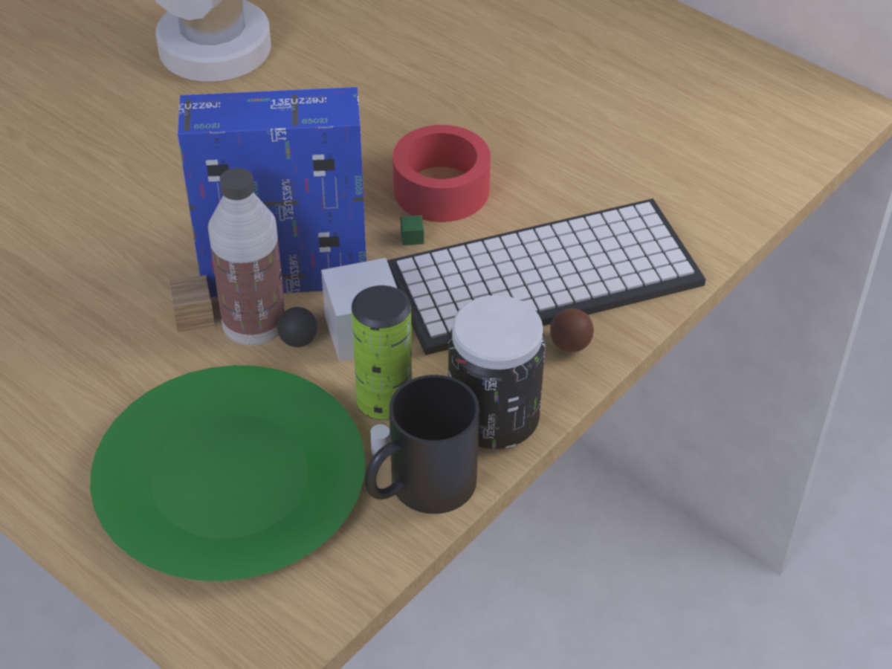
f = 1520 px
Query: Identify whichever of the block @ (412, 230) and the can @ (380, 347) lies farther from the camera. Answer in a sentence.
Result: Of the block @ (412, 230) and the can @ (380, 347), the more remote from the camera is the block.
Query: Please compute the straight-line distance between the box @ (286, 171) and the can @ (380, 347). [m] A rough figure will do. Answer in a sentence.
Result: Going straight from the box @ (286, 171) to the can @ (380, 347) covers 0.2 m.
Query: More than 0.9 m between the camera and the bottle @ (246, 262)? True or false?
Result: true
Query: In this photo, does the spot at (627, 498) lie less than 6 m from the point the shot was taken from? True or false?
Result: true
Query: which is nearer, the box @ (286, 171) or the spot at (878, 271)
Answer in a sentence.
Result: Between the box @ (286, 171) and the spot at (878, 271), the one closer to the camera is the box @ (286, 171).
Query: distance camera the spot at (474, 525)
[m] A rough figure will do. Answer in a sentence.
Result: The spot at (474, 525) lies at roughly 1.4 m from the camera.
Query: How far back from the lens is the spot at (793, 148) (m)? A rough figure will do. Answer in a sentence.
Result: Along the camera's viewing axis, the spot at (793, 148) is 1.7 m out.
